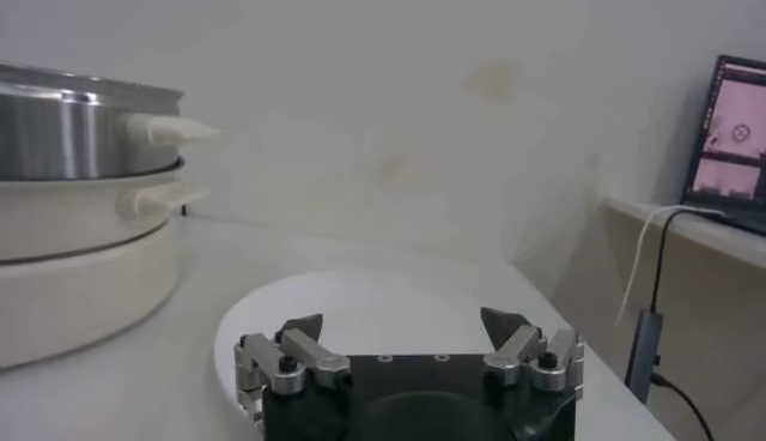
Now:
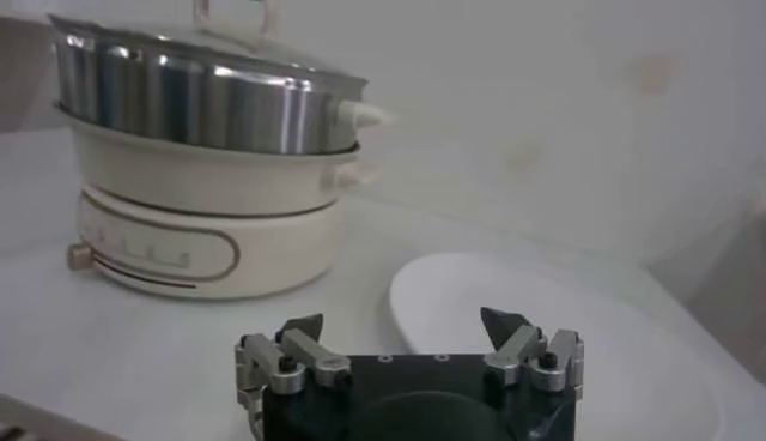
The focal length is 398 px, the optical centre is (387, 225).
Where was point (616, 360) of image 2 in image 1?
hidden
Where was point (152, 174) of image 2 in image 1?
out of view
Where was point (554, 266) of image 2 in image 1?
[434, 273]
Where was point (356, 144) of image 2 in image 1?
[178, 161]
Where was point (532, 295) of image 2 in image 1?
[401, 307]
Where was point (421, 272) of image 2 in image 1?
[278, 298]
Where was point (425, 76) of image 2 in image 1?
[288, 90]
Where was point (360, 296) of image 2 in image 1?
[204, 334]
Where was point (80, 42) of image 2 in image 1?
out of view
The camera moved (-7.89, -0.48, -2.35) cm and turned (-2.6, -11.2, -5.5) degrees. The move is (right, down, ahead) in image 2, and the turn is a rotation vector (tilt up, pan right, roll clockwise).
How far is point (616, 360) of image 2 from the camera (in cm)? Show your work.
In image 1: hidden, so can't triangulate
Depth ≈ 40.4 cm
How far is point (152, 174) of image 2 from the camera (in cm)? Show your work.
In image 1: out of view, so can't triangulate
Depth ≈ 32.0 cm
